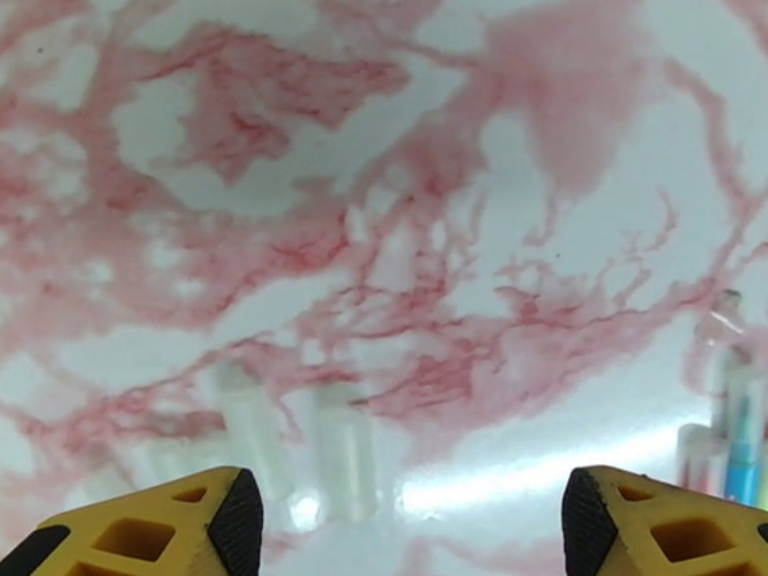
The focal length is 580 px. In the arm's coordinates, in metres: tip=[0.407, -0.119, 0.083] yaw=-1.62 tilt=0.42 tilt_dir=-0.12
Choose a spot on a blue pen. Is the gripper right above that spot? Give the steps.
Blue pen: at (745, 404)
Where the gripper would land: (412, 364)
Offset right in the picture: about 0.118 m
Offset up in the picture: about -0.022 m
Picture right, in the arm's axes = (cos(yaw), sin(yaw)) = (cos(-1.62), sin(-1.62)) = (-0.049, -0.999)
Picture up, in the arm's axes = (-sin(yaw), cos(yaw)) = (0.999, -0.049)
Move = offset right * picture right + offset up * picture up = 0.118 * (-0.049, -0.999) + (-0.022) * (0.999, -0.049) = (-0.028, -0.117) m
Target = tip + move = (0.407, -0.119) + (-0.028, -0.117) = (0.379, -0.236) m
Length of the move = sqrt((-0.028)^2 + (-0.117)^2) = 0.120 m
Lined up (within 0.02 m)? 0.120 >= 0.02, so no
